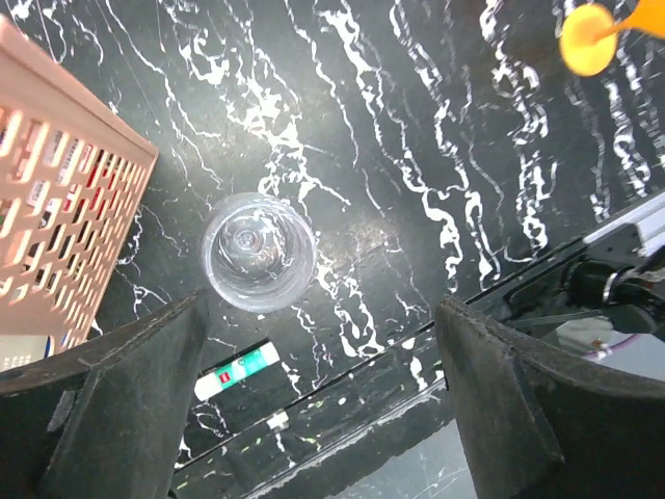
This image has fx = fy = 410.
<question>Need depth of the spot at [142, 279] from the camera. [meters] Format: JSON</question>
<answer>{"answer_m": 0.365}</answer>
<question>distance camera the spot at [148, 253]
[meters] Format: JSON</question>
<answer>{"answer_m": 0.363}</answer>
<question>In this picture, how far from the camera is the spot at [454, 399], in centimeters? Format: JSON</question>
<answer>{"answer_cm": 12.6}</answer>
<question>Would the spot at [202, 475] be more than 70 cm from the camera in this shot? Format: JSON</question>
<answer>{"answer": false}</answer>
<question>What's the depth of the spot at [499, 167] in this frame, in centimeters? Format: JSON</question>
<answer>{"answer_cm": 44.3}</answer>
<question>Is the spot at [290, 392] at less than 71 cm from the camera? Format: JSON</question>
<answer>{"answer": true}</answer>
